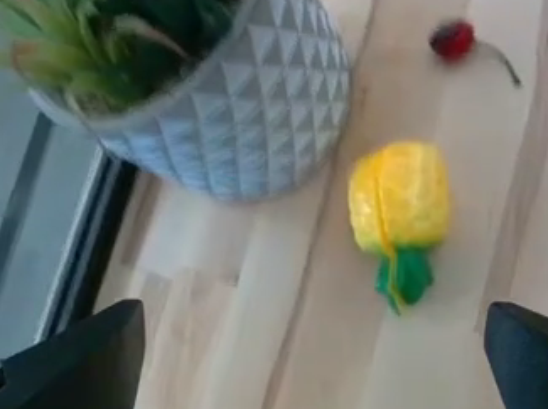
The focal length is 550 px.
Input: need width of the yellow pepper
[cm]
Output: Roughly 4.4 centimeters.
Input: Roughly how long would you say the yellow pepper is, in cm?
Output: Roughly 7.7 centimeters.
